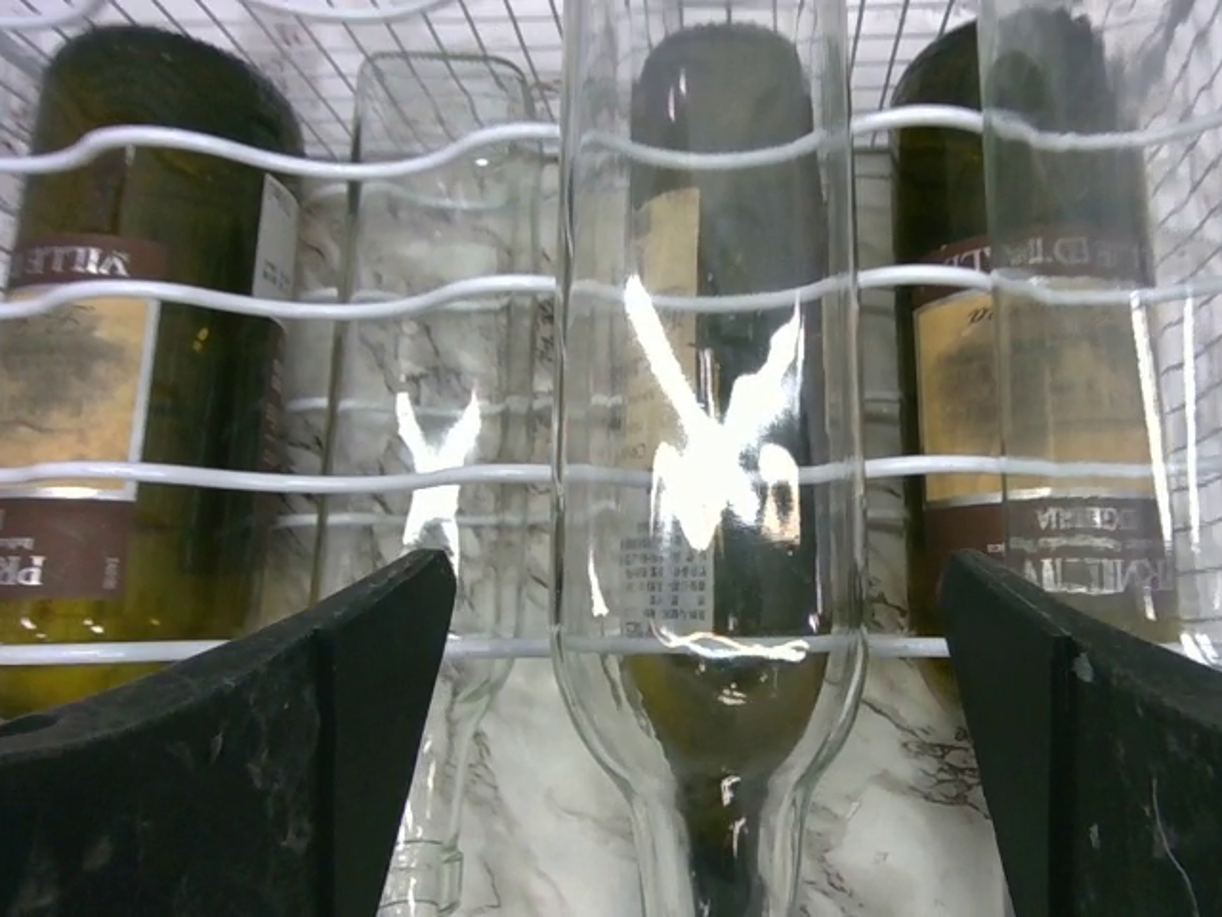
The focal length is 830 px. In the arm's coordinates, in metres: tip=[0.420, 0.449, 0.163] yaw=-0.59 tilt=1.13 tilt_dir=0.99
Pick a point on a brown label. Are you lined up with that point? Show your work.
Brown label: pixel (46, 545)
Spot straight below the gripper: (710, 592)
Gap right in the image ≈ -0.174 m
Gap up in the image ≈ 0.015 m
Image right, in the arm's axes = (cos(yaw), sin(yaw)) = (cos(-0.59), sin(-0.59)) = (0.831, -0.556)
Image up, in the arm's axes = (-sin(yaw), cos(yaw)) = (0.556, 0.831)
Move = gap right × image right + gap up × image up = -0.174 × (0.831, -0.556) + 0.015 × (0.556, 0.831) = (-0.136, 0.109) m
Target = tip + move = (0.420, 0.449) + (-0.136, 0.109) = (0.284, 0.558) m
Length of the move = √((-0.136)² + 0.109²) = 0.174 m
Lined up (within 0.02 m)? 0.174 ≥ 0.02, so no
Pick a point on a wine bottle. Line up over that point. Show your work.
Wine bottle: pixel (726, 220)
Spot straight below the gripper: (710, 592)
Gap right in the image ≈ 0.004 m
Gap up in the image ≈ 0.093 m
Image right, in the arm's axes = (cos(yaw), sin(yaw)) = (cos(-0.59), sin(-0.59)) = (0.831, -0.556)
Image up, in the arm's axes = (-sin(yaw), cos(yaw)) = (0.556, 0.831)
Move = gap right × image right + gap up × image up = 0.004 × (0.831, -0.556) + 0.093 × (0.556, 0.831) = (0.055, 0.075) m
Target = tip + move = (0.420, 0.449) + (0.055, 0.075) = (0.475, 0.524) m
Length of the move = √(0.055² + 0.075²) = 0.093 m
Lined up before the move (within 0.02 m)? 0.093 ≥ 0.02, so no
